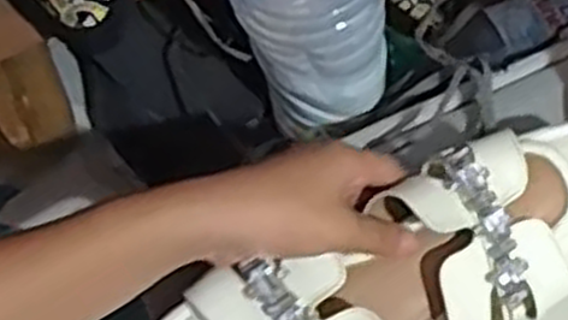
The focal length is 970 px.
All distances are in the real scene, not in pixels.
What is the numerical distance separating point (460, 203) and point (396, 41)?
27.0 centimetres

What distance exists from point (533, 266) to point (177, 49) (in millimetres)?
307

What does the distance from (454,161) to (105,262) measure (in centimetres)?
17.3

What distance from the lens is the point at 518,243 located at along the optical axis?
1.557 ft

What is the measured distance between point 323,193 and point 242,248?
45mm

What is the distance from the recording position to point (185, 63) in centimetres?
68.1

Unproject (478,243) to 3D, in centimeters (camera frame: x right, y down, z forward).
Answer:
(9.6, 4.1, 46.8)

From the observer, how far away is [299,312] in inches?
18.14

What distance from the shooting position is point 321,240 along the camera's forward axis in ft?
1.495

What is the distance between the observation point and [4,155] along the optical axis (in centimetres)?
73.2

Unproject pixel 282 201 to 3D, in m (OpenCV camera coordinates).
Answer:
(0.000, 0.019, 0.445)

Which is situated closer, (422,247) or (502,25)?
(422,247)

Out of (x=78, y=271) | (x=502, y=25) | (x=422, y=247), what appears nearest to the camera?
(x=78, y=271)

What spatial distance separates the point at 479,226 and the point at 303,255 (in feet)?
0.288

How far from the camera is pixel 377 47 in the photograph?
55.7 cm

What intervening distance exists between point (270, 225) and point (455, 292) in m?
0.102

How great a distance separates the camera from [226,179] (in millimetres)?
440

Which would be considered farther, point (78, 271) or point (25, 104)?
point (25, 104)

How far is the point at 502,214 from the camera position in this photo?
18.52 inches

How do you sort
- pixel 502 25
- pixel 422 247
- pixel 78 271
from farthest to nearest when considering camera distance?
pixel 502 25 > pixel 422 247 > pixel 78 271

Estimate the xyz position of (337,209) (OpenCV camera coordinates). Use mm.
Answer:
(26, 24, 458)

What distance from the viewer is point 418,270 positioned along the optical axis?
1.592 ft
